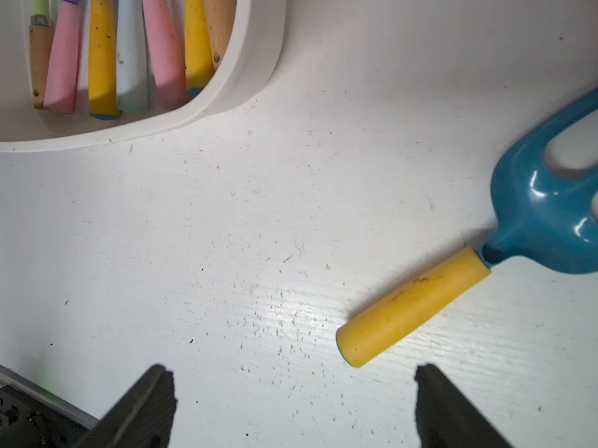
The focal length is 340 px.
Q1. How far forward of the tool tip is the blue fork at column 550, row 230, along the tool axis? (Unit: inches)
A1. 3.4 in

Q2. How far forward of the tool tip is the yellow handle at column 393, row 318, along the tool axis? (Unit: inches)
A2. 3.4 in

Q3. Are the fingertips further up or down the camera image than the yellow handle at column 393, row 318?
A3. Down

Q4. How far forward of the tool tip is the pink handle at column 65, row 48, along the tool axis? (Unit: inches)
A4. 11.3 in

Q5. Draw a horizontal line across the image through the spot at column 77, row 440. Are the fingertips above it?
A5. Yes

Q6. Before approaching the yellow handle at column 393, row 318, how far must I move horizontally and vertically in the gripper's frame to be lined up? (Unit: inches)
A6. Right by 2.4 in / down by 2.6 in

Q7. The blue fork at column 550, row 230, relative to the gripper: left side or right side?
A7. Right

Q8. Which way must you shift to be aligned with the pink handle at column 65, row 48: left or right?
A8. Left

